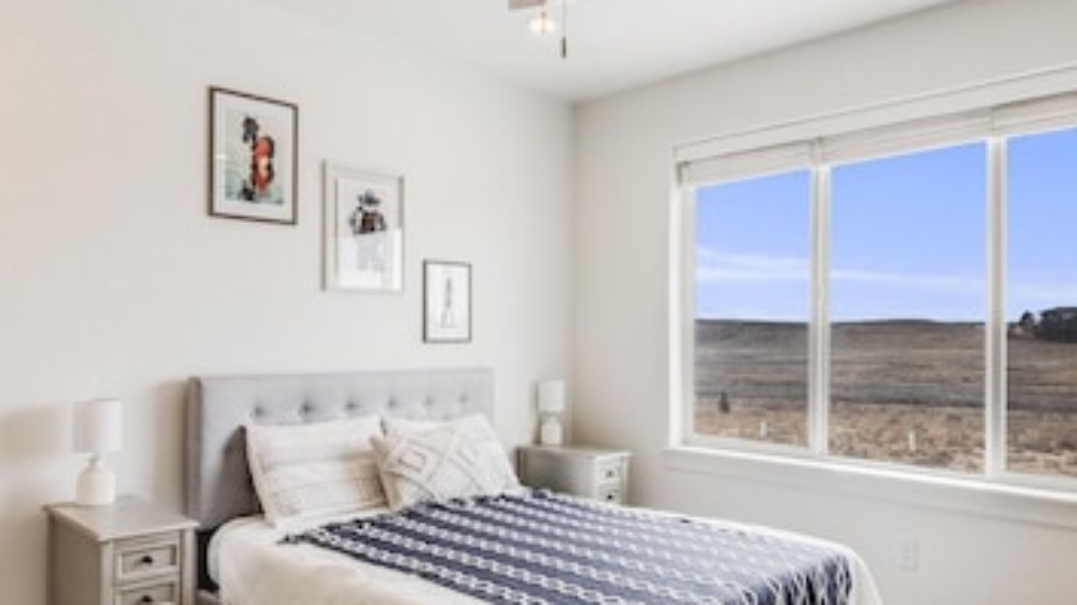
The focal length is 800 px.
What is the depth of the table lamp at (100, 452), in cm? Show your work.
Endpoints: (98, 398), (98, 507)
Physical size ≈ 38.8 cm
Apparent size = 507 - 398 = 109 px
Distance from the camera = focal length × physical size / apparent size = 800 × 38.8 / 109 = 284.8 cm
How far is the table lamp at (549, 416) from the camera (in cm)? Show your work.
Endpoints: (551, 378), (551, 446)
Physical size ≈ 40.3 cm
Apparent size = 446 - 378 = 68 px
Distance from the camera = focal length × physical size / apparent size = 800 × 40.3 / 68 = 474.1 cm
